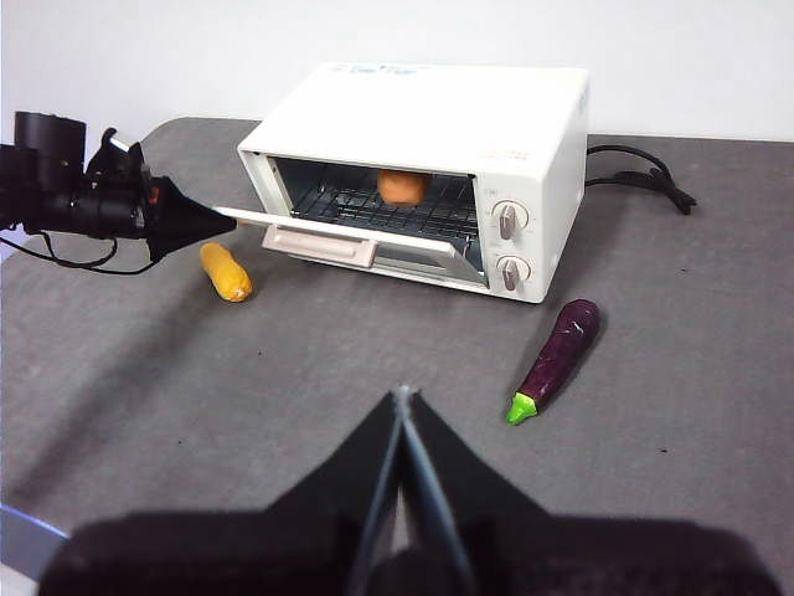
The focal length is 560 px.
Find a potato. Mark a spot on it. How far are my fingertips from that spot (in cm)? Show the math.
Where the fingertips would meet: at (406, 404), depth ≈ 13.4 cm
Potato: at (400, 186), depth ≈ 62.1 cm
Forward = object depth - fingertip depth = 62.1 - 13.4 = 48.7 cm
Right of the fingertips ≈ -0.8 cm
Down from the fingertips ≈ -14.8 cm
Total distance = √(forward² + right² + down²) = √(48.7² + (-0.8)² + (-14.8)²) = 50.9 cm
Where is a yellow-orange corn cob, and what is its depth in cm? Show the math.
Location: (226, 272)
Opposite edges: (210, 280), (239, 263)
Apparent size = √((239 - 210)² + (280 - 263)²) = 34 px
Physical size ≈ 4.4 cm
Distance from the camera = focal length · physical size / apparent size = 560 · 4.4 / 34 = 72.5 cm
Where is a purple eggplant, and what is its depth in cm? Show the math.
Location: (558, 358)
Opposite edges: (524, 420), (591, 301)
Apparent size = √((591 - 524)² + (420 - 301)²) = 137 px
Physical size ≈ 15.2 cm
Distance from the camera = focal length · physical size / apparent size = 560 · 15.2 / 137 = 62.1 cm
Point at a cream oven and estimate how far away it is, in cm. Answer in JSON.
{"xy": [434, 104], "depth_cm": 63.3}
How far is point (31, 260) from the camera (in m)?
0.90
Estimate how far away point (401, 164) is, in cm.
56.8
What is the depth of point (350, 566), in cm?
6.8
